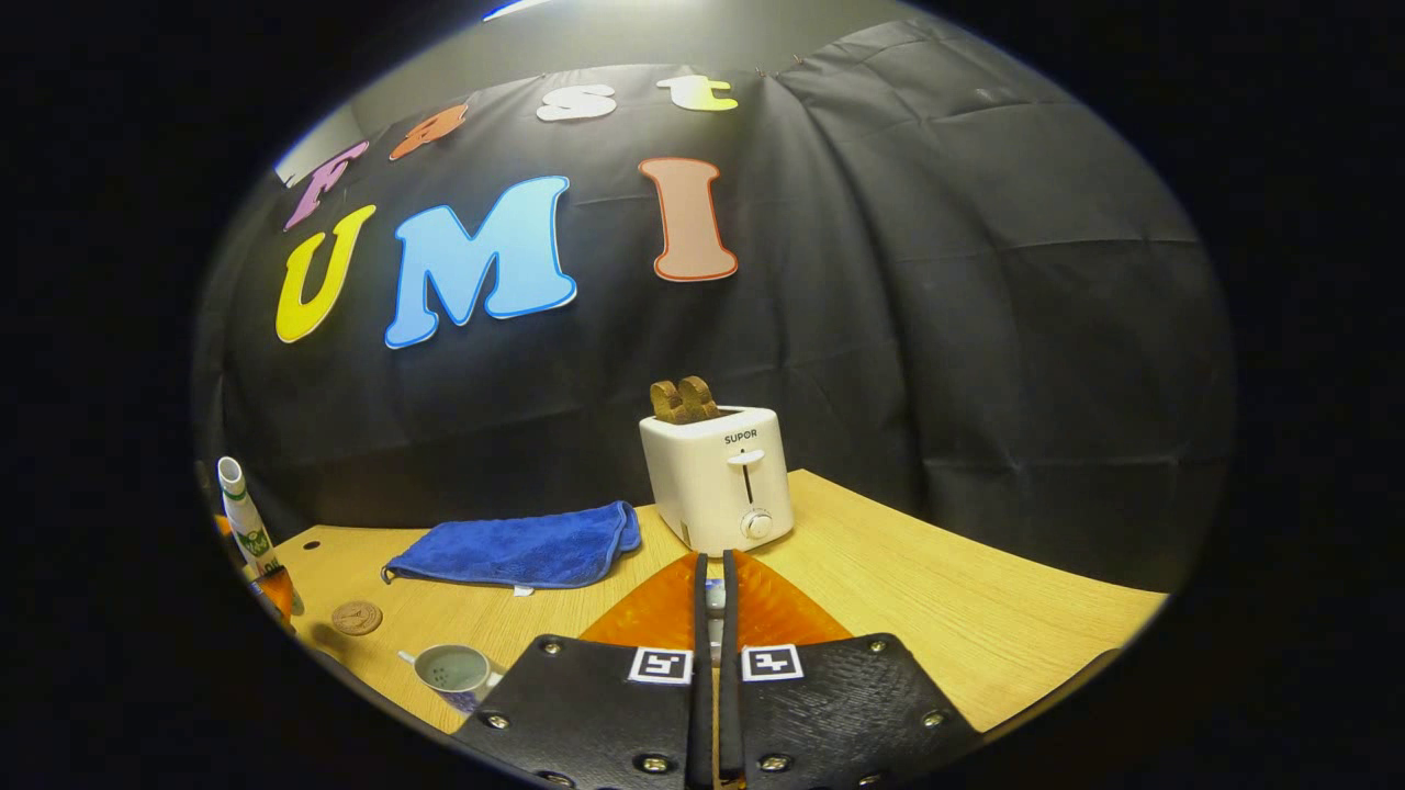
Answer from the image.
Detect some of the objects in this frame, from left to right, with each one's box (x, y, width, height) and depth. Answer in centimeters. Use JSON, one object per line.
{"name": "blue towel", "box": [381, 501, 260, 87], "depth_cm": 33.9}
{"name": "blue letter M", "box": [385, 176, 191, 173], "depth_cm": 47.6}
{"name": "white toaster", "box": [639, 406, 155, 149], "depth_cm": 32.2}
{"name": "orange letter I", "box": [639, 157, 99, 125], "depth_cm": 59.1}

